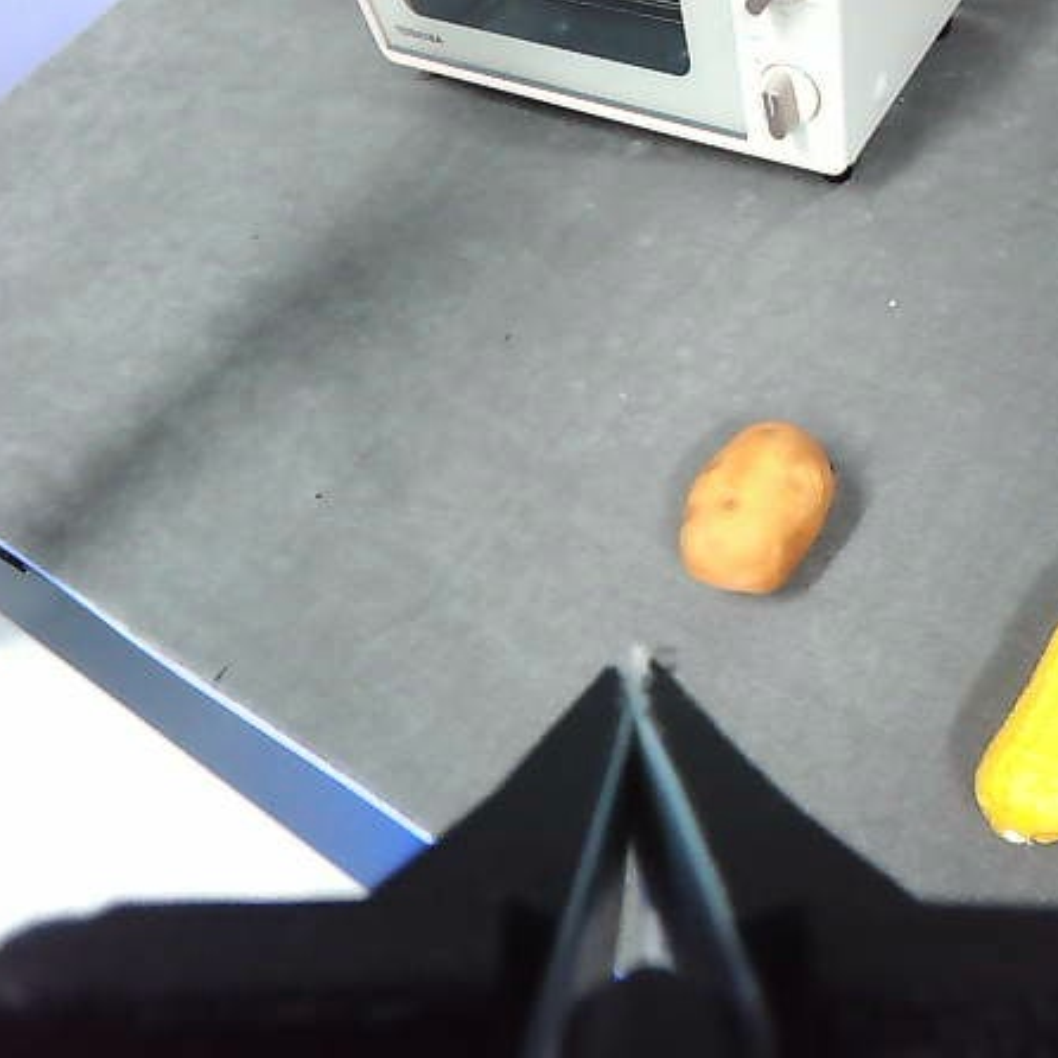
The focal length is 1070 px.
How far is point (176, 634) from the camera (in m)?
0.565
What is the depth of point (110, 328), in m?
0.702
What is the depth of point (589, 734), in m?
0.108
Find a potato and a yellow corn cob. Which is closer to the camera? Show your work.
Potato: at (757, 501), depth ≈ 48.2 cm
Yellow corn cob: at (1049, 762), depth ≈ 41.3 cm
Comparison: 41.3 < 48.2
Closer: yellow corn cob
